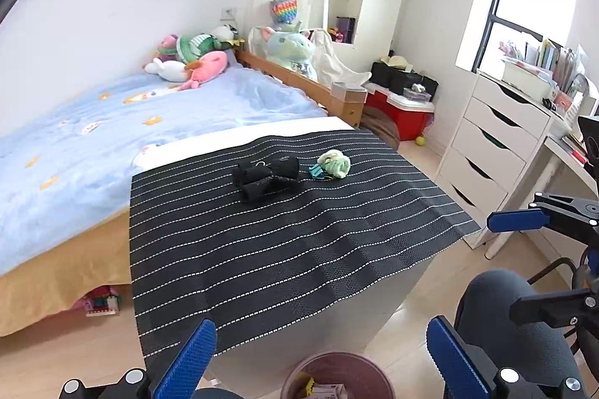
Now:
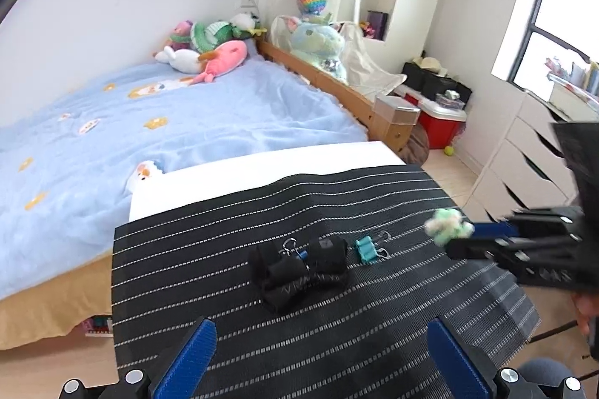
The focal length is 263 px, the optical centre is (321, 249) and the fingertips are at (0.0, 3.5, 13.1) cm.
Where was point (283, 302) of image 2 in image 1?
[255, 192]
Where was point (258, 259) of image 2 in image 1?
[238, 169]
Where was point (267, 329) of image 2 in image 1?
[243, 215]
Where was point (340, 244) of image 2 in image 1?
[294, 160]
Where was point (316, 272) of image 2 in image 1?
[277, 174]
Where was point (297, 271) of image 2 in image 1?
[264, 172]
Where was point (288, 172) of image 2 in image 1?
[262, 136]
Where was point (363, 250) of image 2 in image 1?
[313, 171]
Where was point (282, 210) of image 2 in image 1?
[256, 155]
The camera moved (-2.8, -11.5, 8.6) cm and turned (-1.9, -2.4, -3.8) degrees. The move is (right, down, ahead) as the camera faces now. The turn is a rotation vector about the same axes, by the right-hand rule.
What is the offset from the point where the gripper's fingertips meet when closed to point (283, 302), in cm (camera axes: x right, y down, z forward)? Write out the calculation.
In image 1: (255, 192)
Lens distortion: small
Without the rotation = (255, 192) rotated by (1.9, 2.4, 3.8) degrees = (270, 179)
Disparity in y = 179 - 302 = -123 px
Pixels from centre = 179 - 249 = -70 px
Depth = (focal length × move down - pixels from centre × move ahead) / disparity = (263 × (-11.5) - (-70) × 8.6) / (-123) = (-3024.5 - (-602)) / (-123) = -2422.5 / (-123) = 19.7 cm
Right of the camera = (x - centre x) × depth / focal length = (283 - 321) × 19.7 / 263 = -2.8 cm
Down from the camera = (y - centre y) × depth / focal length = (302 - 249) × 19.7 / 263 = 4.0 cm
From the fingertips = (right, down, depth) - fingertips = (-2.8, 4.0, 19.7) - (0.0, 3.5, 13.1) = (-2.8, 0.5, 6.6) cm
Is that point where the fingertips would close? no
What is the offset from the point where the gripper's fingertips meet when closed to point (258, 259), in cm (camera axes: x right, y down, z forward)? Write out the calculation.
In image 1: (238, 169)
Lens distortion: too large to triangulate
Estimated depth ≈ 19.6 cm
Right of the camera = (x - centre x) × depth / focal length = (258 - 321) × 19.6 / 263 = -4.7 cm
Down from the camera = (y - centre y) × depth / focal length = (259 - 249) × 19.6 / 263 = 0.7 cm
From the fingertips = (right, down, depth) - fingertips = (-4.7, 0.7, 19.6) - (0.0, 3.5, 13.1) = (-4.7, -2.8, 6.5) cm
Is that point where the fingertips would close? no
